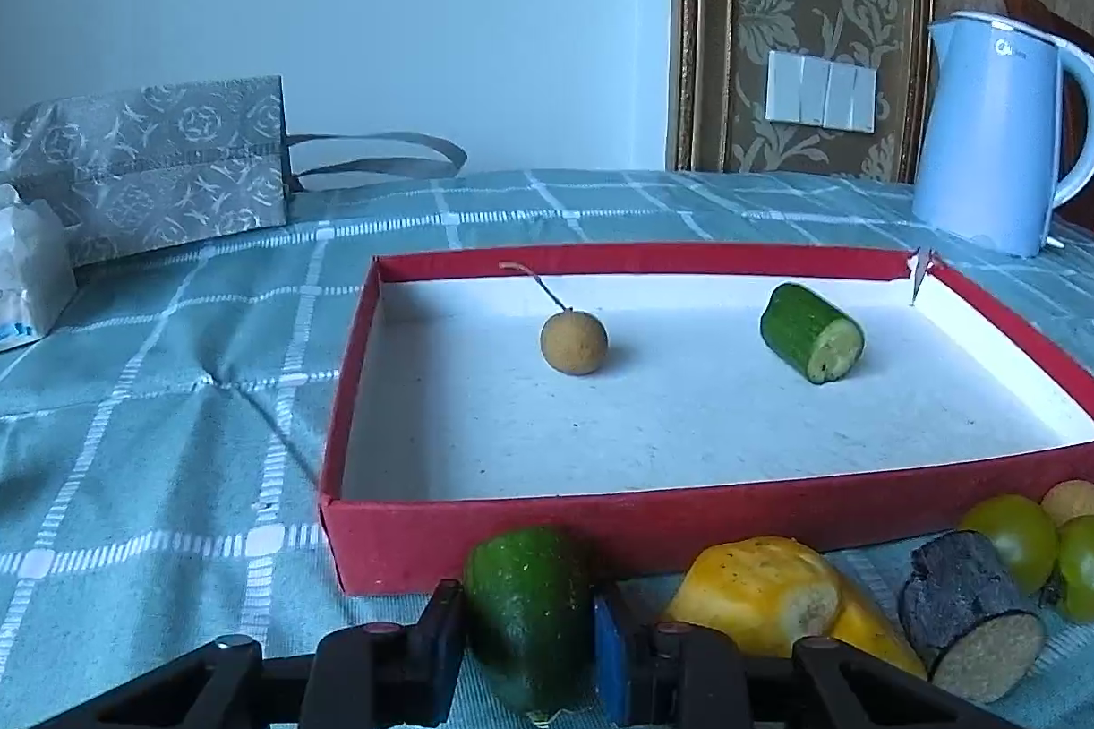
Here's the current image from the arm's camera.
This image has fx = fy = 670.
**Question:** Is the cucumber chunk on the right-hand or left-hand side of the patterned grey bag near (148, 163) in this picture?
**Answer:** right

**Question:** Is the longan broader than 0.47 inches? Return a boolean.
**Answer:** True

**Question:** Imagine someone sliding the longan over to the patterned grey bag near (148, 163). Right or left, in the image?
**Answer:** left

**Question:** camera-relative depth of the longan versus the red tray near (713, 519): closer or farther?
**Answer:** farther

**Question:** Direction check: does moving the patterned grey bag near (148, 163) to the red tray near (713, 519) mean going left or right in the image?
**Answer:** right

**Question:** Which direction on screen, down or up, brings the patterned grey bag near (148, 163) to the red tray near (713, 519)?
**Answer:** down

**Question:** Which direction on screen, down or up, brings the cucumber chunk to the red tray near (713, 519)?
**Answer:** down

**Question:** Which way does the patterned grey bag near (148, 163) need to move relative to the camera to reach the longan, farther or closer?
**Answer:** closer

